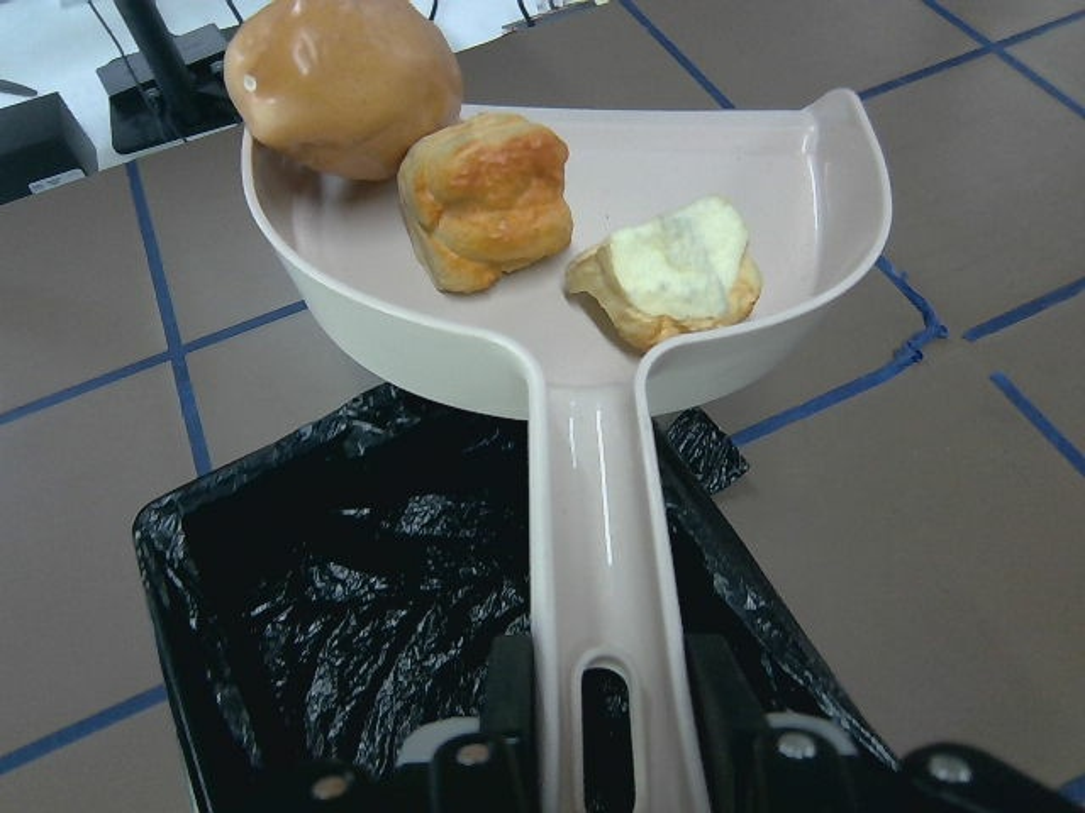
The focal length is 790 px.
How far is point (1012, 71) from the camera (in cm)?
66.5
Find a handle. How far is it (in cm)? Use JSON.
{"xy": [604, 600], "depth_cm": 15.2}
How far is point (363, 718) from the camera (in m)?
0.380
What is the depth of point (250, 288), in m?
0.587
